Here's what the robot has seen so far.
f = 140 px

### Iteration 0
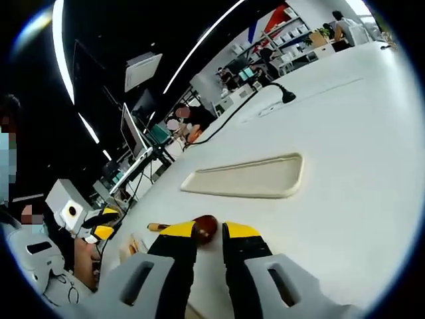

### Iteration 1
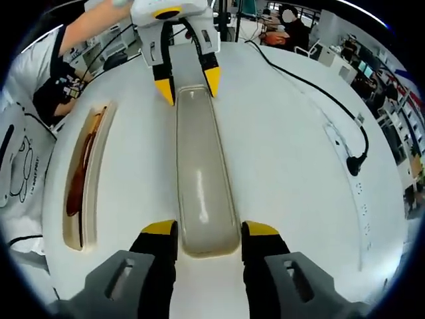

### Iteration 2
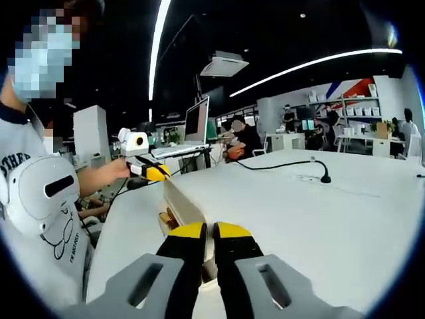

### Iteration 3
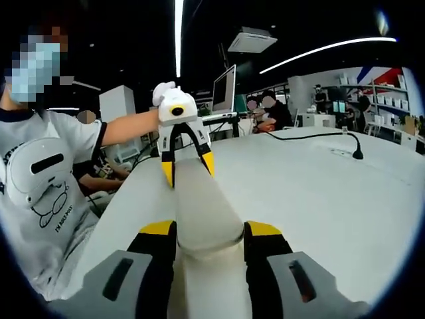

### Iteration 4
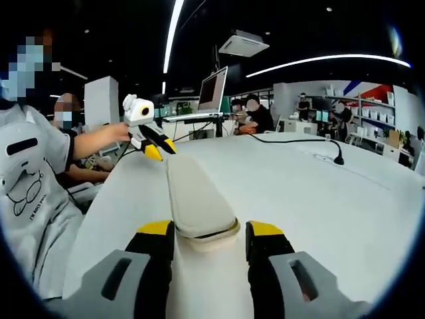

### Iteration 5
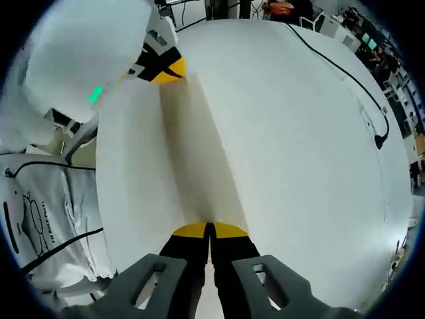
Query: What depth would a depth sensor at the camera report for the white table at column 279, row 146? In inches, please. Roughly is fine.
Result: Depth: 6 inches.
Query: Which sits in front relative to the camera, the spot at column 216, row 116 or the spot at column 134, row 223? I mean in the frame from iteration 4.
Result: The spot at column 134, row 223 is the nearer one.
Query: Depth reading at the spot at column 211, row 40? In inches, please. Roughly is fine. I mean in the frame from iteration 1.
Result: Its depth is about 5 inches.
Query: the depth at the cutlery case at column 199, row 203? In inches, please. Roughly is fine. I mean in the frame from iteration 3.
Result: It's roughly 5 inches from the lens.
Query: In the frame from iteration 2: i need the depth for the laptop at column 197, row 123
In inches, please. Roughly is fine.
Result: 30 inches, roughly.
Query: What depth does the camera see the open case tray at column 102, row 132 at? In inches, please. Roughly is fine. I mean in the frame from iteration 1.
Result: 7 inches.
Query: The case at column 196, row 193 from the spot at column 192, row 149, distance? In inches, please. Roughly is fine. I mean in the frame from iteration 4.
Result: approx 13 inches
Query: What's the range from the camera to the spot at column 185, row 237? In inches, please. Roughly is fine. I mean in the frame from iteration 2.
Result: That's 3 inches.
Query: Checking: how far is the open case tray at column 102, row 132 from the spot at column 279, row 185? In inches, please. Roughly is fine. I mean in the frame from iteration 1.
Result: approx 10 inches
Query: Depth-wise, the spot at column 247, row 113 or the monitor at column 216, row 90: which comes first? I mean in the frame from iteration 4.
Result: The monitor at column 216, row 90 is closest.
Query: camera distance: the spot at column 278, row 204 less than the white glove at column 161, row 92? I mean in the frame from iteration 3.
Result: Yes.
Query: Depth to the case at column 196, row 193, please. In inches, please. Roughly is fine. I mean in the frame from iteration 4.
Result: Close to 6 inches.
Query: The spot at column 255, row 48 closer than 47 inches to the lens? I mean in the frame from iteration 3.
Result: No.
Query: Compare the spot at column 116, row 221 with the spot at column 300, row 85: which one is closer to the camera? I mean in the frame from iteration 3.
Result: It looks like the spot at column 116, row 221 is nearer.
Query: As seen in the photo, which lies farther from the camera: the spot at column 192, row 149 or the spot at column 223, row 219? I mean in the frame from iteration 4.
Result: That would be the spot at column 192, row 149.
